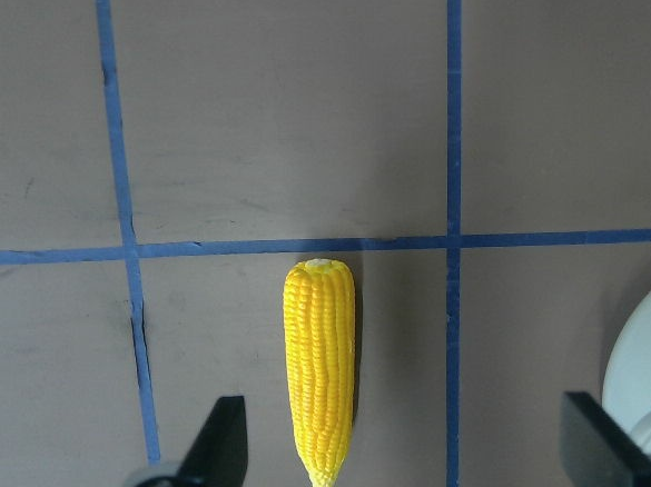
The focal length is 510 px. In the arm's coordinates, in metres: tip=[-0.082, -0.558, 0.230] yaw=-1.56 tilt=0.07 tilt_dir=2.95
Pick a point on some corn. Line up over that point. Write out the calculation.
Corn: pixel (319, 284)
Spot straight below the gripper: (380, 246)
Gap right in the picture ≈ -0.041 m
Gap up in the picture ≈ -0.016 m
Picture right, in the arm's axes = (cos(yaw), sin(yaw)) = (cos(-1.56), sin(-1.56)) = (0.011, -1.000)
Picture up, in the arm's axes = (-sin(yaw), cos(yaw)) = (1.000, 0.011)
Move = gap right × picture right + gap up × picture up = -0.041 × (0.011, -1.000) + (-0.016) × (1.000, 0.011) = (-0.016, 0.041) m
Target = tip + move = (-0.082, -0.558) + (-0.016, 0.041) = (-0.098, -0.517) m
Distance to move = √((-0.016)² + 0.041²) = 0.044 m
Lined up before the move (within 0.02 m)? 0.044 ≥ 0.02, so no
